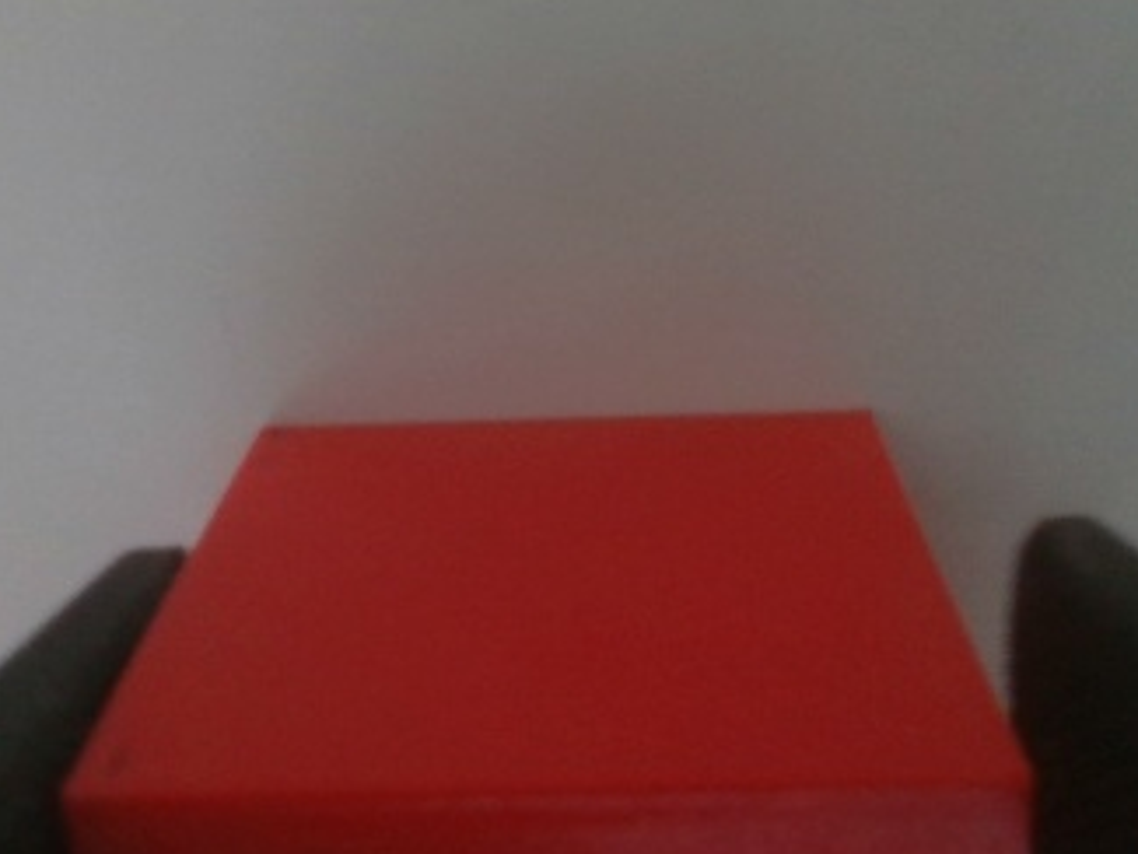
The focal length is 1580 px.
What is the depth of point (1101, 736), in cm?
10.0
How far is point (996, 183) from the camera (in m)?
0.13
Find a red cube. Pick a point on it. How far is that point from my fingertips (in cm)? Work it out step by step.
Where the fingertips would meet: pixel (634, 644), depth: about 11.9 cm
Red cube: pixel (554, 624), depth: about 10.2 cm
Forward = object depth - fingertip depth = 10.2 - 11.9 = -1.7 cm
Right of the fingertips: about -0.6 cm
Down from the fingertips: about -0.5 cm
Total distance = sqrt(forward^2 + right^2 + down^2) = sqrt((-1.7)^2 + (-0.6)^2 + (-0.5)^2) = 1.9 cm
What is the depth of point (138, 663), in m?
0.10
